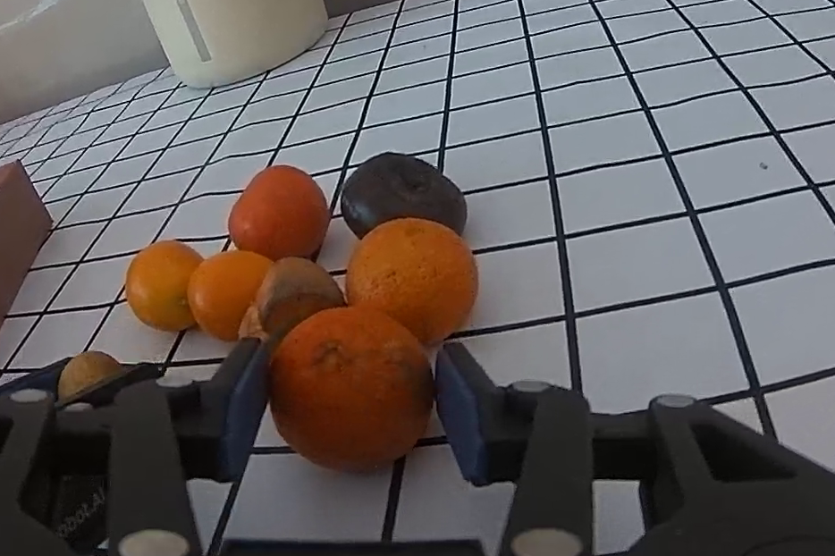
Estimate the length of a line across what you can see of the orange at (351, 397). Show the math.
Real size ≈ 3.4 cm
Edge pixels: (349, 470), (354, 306)
Apparent size = sqrt((354 - 349)^2 + (470 - 306)^2) = 164 px
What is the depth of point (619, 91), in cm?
29.5
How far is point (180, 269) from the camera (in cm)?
23.6
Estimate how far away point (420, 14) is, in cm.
48.8
